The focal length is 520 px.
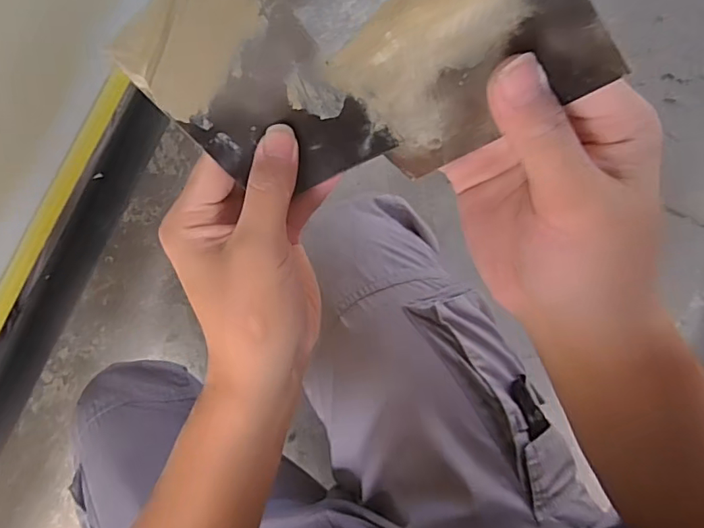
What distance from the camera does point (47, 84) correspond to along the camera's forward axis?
304mm

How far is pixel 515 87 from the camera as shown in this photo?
0.620 ft

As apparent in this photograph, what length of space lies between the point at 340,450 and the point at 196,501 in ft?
0.800

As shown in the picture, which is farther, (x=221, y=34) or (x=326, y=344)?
(x=326, y=344)

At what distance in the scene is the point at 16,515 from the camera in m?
0.736

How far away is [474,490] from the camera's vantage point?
17.64 inches

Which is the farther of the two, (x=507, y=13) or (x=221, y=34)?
(x=221, y=34)

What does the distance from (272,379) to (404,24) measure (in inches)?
6.72

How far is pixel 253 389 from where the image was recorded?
251 millimetres

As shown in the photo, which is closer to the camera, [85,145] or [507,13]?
[507,13]

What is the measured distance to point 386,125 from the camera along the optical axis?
25.3 cm

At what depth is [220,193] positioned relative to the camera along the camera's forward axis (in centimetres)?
24.7

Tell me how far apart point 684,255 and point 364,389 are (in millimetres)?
649

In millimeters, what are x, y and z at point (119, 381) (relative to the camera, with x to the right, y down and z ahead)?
(-289, 143, 609)

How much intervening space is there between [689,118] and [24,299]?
0.949 meters

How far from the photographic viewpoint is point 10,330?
365 millimetres

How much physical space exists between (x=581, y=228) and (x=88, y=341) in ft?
2.553

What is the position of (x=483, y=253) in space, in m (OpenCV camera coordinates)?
(0.058, -0.006, 0.257)

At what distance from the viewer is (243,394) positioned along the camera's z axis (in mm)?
251

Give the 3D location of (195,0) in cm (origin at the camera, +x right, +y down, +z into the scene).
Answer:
(-6.8, -11.4, 20.6)

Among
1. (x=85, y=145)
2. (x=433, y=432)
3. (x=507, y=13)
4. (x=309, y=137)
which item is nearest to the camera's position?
(x=507, y=13)

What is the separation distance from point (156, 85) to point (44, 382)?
2.384ft

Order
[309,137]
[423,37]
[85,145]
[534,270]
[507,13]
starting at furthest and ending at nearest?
[85,145], [309,137], [534,270], [423,37], [507,13]
